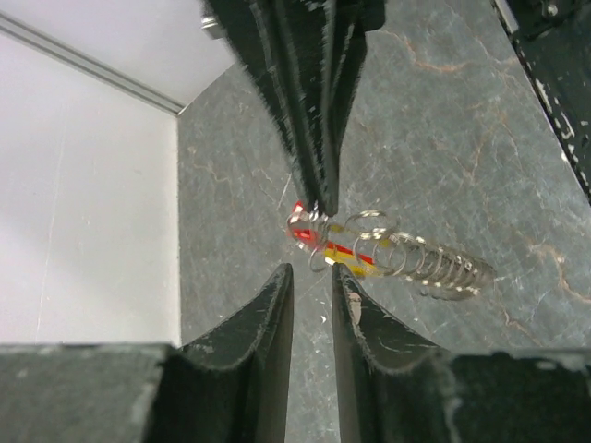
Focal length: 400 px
From where the picture was taken, the spot at pixel [565, 216] is about 38.8 centimeters away.
The spot at pixel [266, 313] sits 9.7 centimeters from the camera.
In the real scene, the spot at pixel [131, 300] and the spot at pixel [371, 208] are separated by 50.5 centimeters, point to point.
Of the pair the spot at pixel [28, 228] and the spot at pixel [371, 208], the one farther out is the spot at pixel [28, 228].
Of the pair the spot at pixel [131, 300] and the spot at pixel [507, 30], the one farther out is the spot at pixel [131, 300].
As far as I can tell, the spot at pixel [477, 153] is 46.6 centimeters from the camera.
